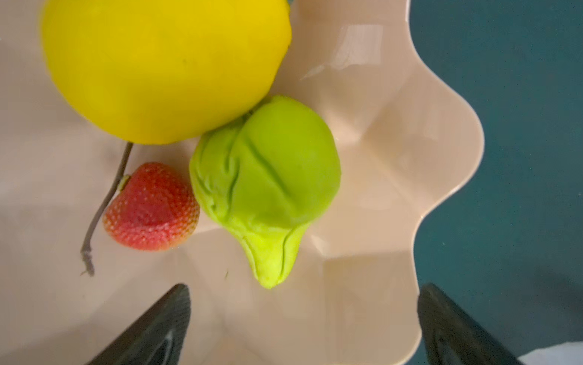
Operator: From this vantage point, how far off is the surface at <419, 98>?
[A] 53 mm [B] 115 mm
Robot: B
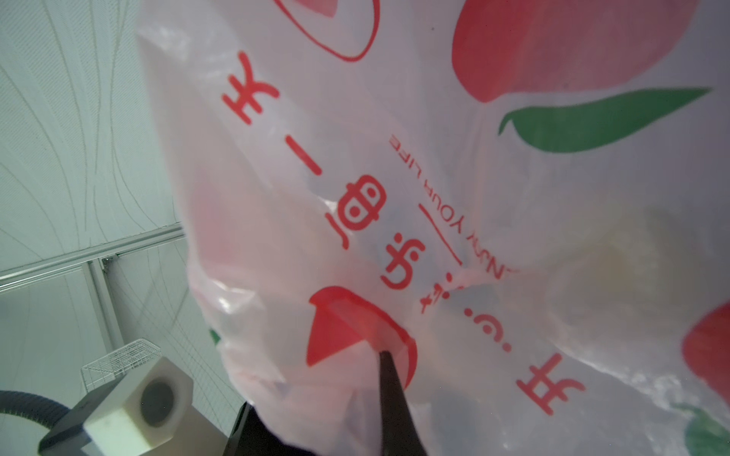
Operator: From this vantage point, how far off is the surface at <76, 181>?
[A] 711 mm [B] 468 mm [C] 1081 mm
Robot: B
